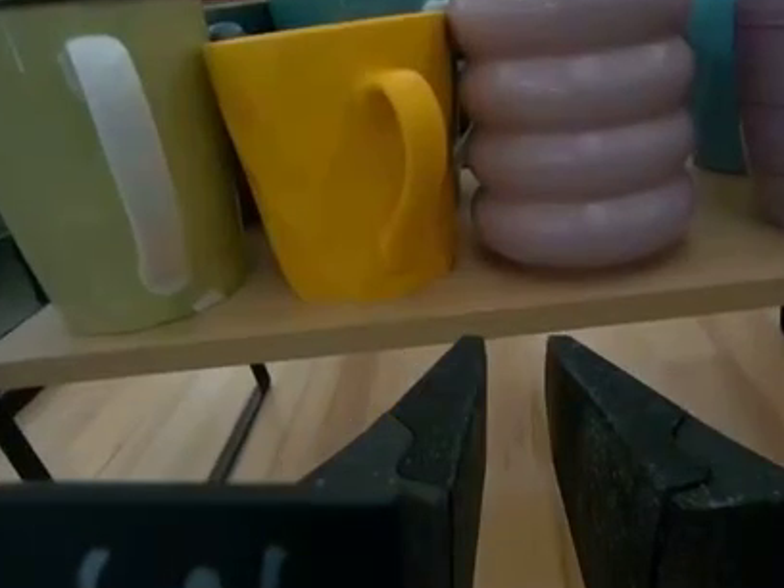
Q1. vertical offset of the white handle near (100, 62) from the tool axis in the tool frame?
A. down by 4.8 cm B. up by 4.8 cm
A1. B.

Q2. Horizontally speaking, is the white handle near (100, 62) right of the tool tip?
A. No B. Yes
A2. A.

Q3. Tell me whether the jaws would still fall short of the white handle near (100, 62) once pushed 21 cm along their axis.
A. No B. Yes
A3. A.

